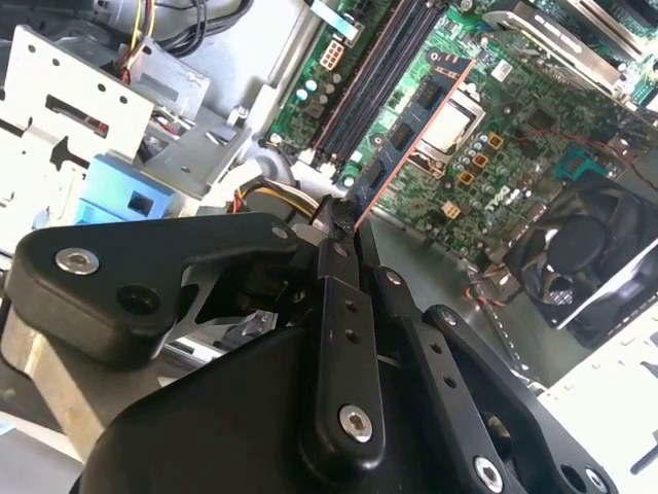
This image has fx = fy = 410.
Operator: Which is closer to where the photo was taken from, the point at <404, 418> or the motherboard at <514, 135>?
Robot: the point at <404, 418>
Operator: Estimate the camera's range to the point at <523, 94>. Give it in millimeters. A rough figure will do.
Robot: 321 mm
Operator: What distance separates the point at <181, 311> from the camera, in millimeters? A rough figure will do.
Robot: 90 mm
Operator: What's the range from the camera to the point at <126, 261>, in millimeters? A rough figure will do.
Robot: 75 mm
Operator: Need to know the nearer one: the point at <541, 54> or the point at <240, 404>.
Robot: the point at <240, 404>
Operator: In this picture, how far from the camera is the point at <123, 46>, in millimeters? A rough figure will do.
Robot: 268 mm
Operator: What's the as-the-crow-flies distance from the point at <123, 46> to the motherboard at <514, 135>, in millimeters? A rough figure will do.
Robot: 302 mm
